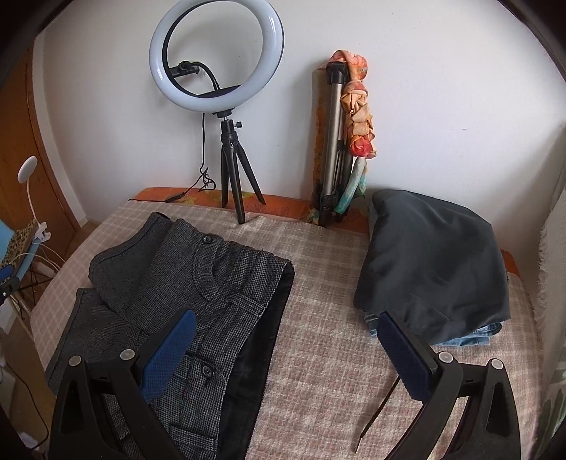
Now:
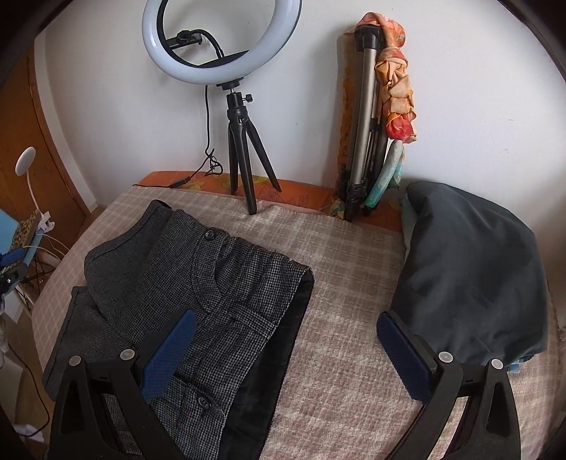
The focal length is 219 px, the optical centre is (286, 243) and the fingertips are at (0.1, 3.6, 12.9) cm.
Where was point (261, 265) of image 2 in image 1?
[251, 261]
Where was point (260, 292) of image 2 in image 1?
[251, 282]
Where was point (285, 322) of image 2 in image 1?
[272, 304]
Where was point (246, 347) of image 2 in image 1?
[241, 324]
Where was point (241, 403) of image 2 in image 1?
[238, 370]
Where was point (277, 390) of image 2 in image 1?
[268, 359]
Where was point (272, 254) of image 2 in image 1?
[260, 252]
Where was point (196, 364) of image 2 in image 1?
[200, 340]
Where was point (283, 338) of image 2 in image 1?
[271, 317]
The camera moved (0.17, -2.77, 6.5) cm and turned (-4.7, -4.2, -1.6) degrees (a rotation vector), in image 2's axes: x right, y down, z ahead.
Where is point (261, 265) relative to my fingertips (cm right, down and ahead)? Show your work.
Match in image 1: (251, 261)
Lens distortion: small
Without the rotation = (251, 261) rotated by (4.7, 4.2, 1.6) degrees = (267, 242)
Disparity in y = 242 - 265 = -23 px
Pixels from centre = 242 - 243 = -1 px
Depth = (focal length × move down - pixels from centre × move ahead) / disparity = (219 × (-2.77) - (-1) × 6.5) / (-23) = (-606.63 - (-6.5)) / (-23) = -600.13 / (-23) = 26.1 cm
Right of the camera = (x - centre x) × depth / focal length = (261 - 286) × 26.1 / 219 = -3.0 cm
Down from the camera = (y - centre y) × depth / focal length = (265 - 243) × 26.1 / 219 = 2.6 cm
Offset = (right, down, depth) - fingertips = (-3.0, 2.6, 26.1) - (0.1, 3.6, 12.9) = (-3.1, -1.0, 13.2) cm
If I closed now, would that point be between the fingertips? no
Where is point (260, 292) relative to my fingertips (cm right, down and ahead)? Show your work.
Match in image 1: (251, 282)
Lens distortion: small
Without the rotation = (251, 282) rotated by (4.7, 4.2, 1.6) degrees = (267, 263)
Disparity in y = 263 - 292 = -29 px
Pixels from centre = 263 - 243 = 20 px
Depth = (focal length × move down - pixels from centre × move ahead) / disparity = (219 × (-2.77) - 20 × 6.5) / (-29) = (-606.63 - 130) / (-29) = -736.63 / (-29) = 25.4 cm
Right of the camera = (x - centre x) × depth / focal length = (260 - 286) × 25.4 / 219 = -3.0 cm
Down from the camera = (y - centre y) × depth / focal length = (292 - 243) × 25.4 / 219 = 5.7 cm
Offset = (right, down, depth) - fingertips = (-3.0, 5.7, 25.4) - (0.1, 3.6, 12.9) = (-3.1, 2.1, 12.5) cm
If I closed now, would that point be between the fingertips? no
